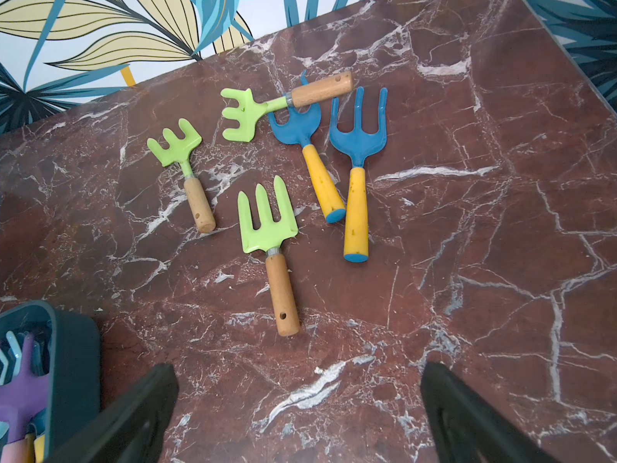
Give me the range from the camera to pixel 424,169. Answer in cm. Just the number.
31.4
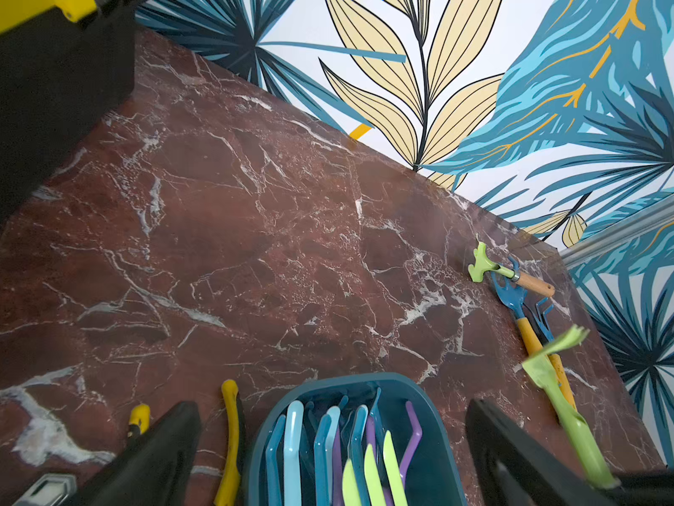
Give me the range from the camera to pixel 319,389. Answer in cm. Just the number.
20.6
